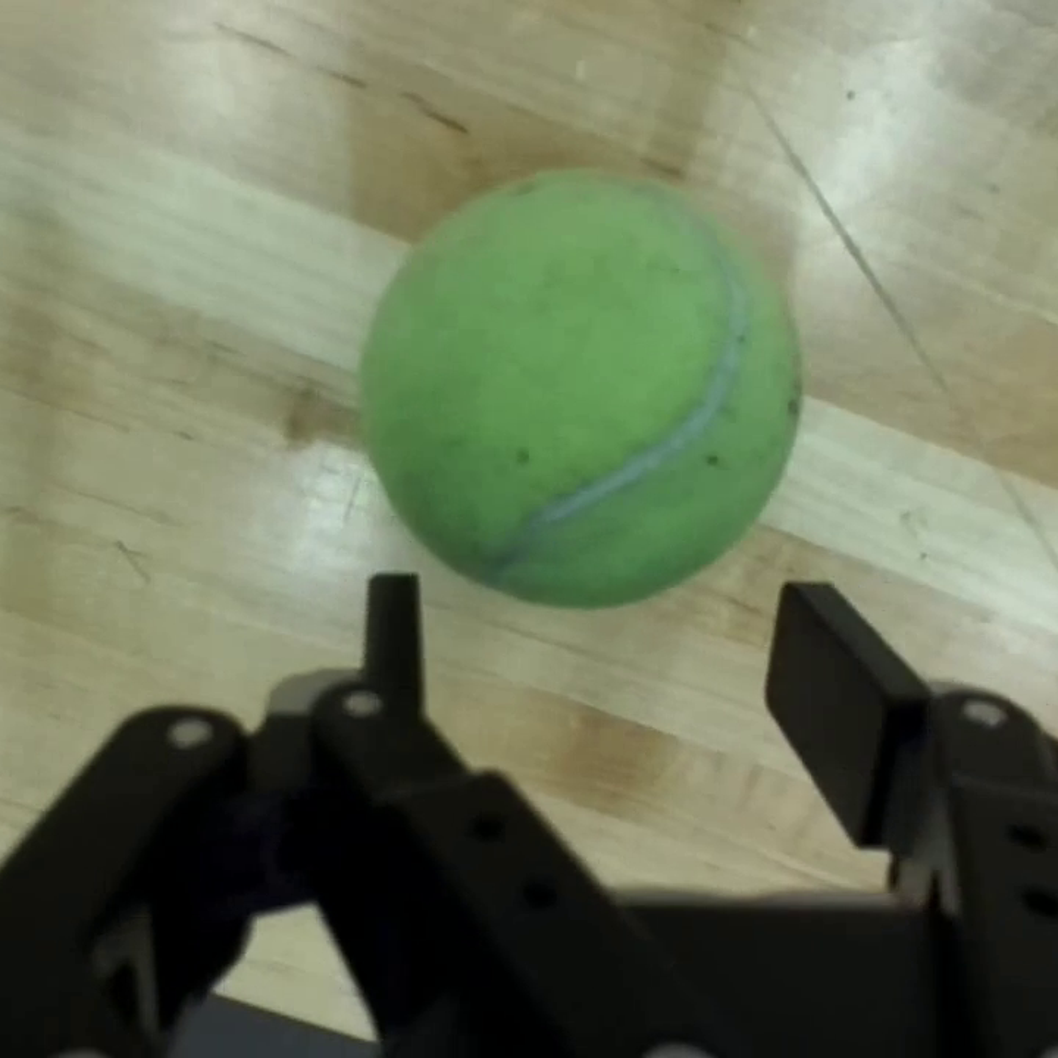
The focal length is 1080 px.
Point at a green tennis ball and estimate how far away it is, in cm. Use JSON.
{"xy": [578, 369], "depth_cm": 13.7}
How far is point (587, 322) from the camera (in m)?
0.14
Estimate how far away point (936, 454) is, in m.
0.20
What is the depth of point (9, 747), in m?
0.25
